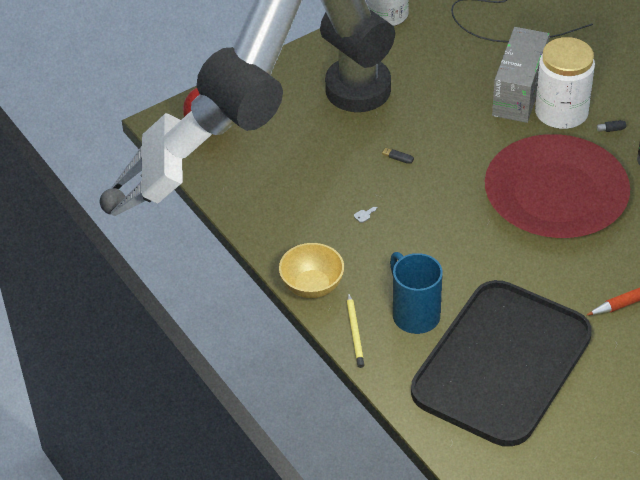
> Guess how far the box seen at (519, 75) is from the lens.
About 2.62 m.
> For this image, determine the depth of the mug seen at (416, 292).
About 2.31 m.
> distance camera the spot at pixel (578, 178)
About 2.57 m.
